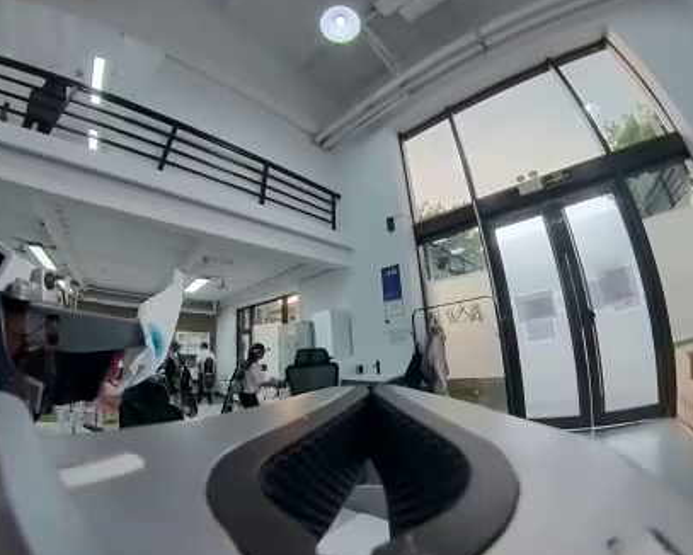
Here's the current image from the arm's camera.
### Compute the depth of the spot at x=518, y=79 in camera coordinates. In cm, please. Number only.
235.6

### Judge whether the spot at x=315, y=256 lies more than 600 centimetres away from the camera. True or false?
False

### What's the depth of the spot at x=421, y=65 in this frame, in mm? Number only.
2679

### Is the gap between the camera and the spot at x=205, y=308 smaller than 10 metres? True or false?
True

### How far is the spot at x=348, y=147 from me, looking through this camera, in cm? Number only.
412.7

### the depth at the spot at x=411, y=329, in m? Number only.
2.900

